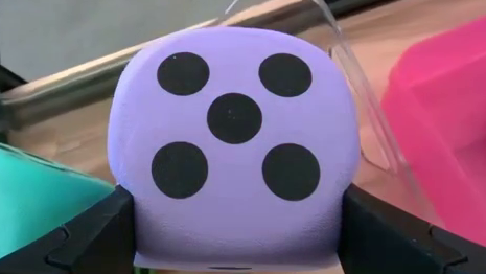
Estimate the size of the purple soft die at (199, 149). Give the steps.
Physical size: about 7.4 cm
Opposite edges: (109, 149), (359, 149)
Size in pixels = 359 - 109 = 250 px
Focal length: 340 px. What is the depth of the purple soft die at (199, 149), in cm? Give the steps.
Distance from the camera = focal length * physical size / size in pixels = 340 * 7.4 / 250 = 10.1 cm
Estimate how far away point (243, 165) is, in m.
0.097
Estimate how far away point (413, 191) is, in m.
0.247
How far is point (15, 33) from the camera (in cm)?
145.1
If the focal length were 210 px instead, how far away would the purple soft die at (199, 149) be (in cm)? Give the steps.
Distance from the camera = focal length * physical size / size in pixels = 210 * 7.4 / 250 = 6.2 cm
